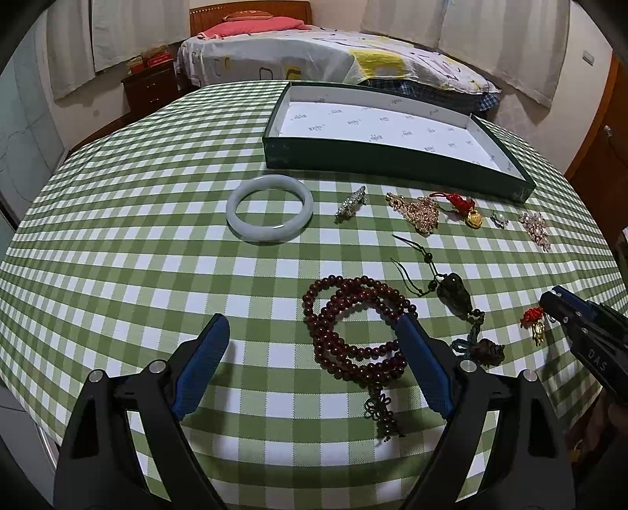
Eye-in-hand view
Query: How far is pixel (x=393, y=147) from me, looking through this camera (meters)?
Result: Somewhere near 0.194 meters.
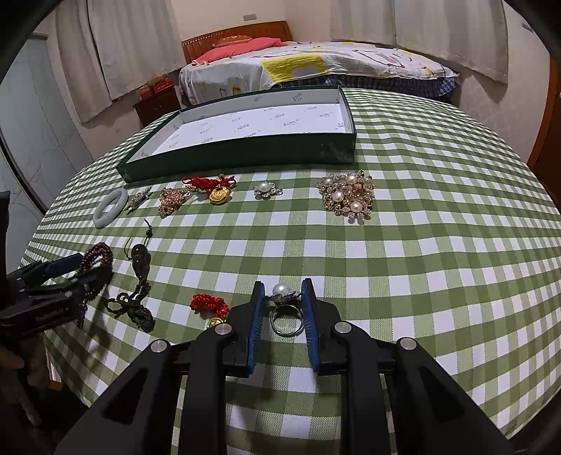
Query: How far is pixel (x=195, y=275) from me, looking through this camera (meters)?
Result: Somewhere near 0.148 meters.
